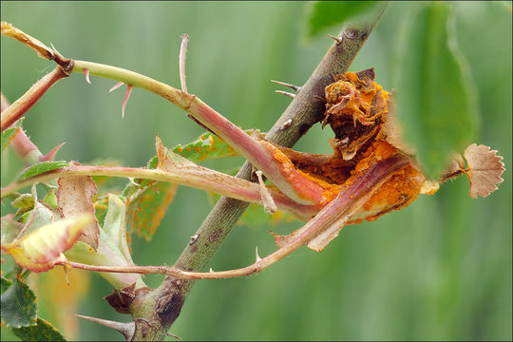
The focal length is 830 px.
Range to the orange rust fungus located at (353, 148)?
Approximately 12.9 centimetres.

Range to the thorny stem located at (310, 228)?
Approximately 12.2 centimetres.

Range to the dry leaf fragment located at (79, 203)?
Approximately 12.4 centimetres.

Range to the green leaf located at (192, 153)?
Approximately 14.5 centimetres.

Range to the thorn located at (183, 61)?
Approximately 12.0 centimetres.

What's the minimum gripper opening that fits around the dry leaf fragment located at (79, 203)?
Approximately 0.6 centimetres.

